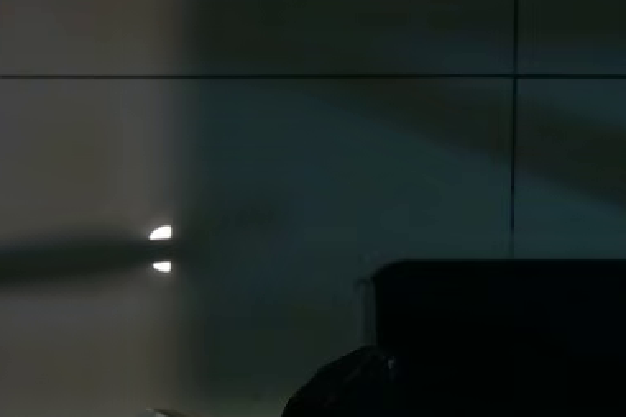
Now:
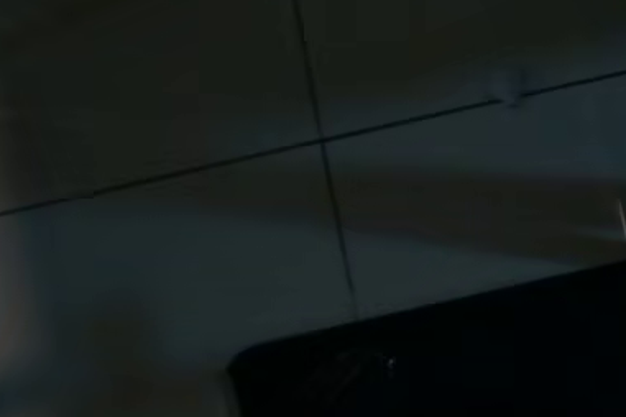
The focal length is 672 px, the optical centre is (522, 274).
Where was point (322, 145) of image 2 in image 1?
[514, 80]
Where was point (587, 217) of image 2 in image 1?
out of view
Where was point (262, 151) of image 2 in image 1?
[451, 72]
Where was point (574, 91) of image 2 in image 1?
out of view
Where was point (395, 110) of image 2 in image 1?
[593, 63]
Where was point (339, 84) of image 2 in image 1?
[543, 24]
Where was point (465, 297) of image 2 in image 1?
[624, 263]
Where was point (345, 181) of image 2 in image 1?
[529, 121]
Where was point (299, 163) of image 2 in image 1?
[487, 92]
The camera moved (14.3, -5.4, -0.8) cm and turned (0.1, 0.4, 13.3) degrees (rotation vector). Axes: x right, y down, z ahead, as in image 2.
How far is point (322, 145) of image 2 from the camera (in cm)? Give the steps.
Same point in image 1: (514, 80)
Lens distortion: small
With the camera's turn undone = (514, 80) rotated by (-0.1, -0.4, -13.3) degrees = (465, 89)
Shift in x = 465 − 322 = 143 px
Pixels from centre = 465 − 522 = -57 px
Depth = (focal length × move right − pixels from centre × move ahead) / shift = (672 × 14.3 − (-57) × (-0.8)) / 143 = (9609.6 − 45.6) / 143 = 9564 / 143 = 66.9 cm
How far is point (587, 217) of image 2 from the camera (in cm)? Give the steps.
Same point in image 1: out of view, so can't triangulate
Depth ≈ 64.7 cm
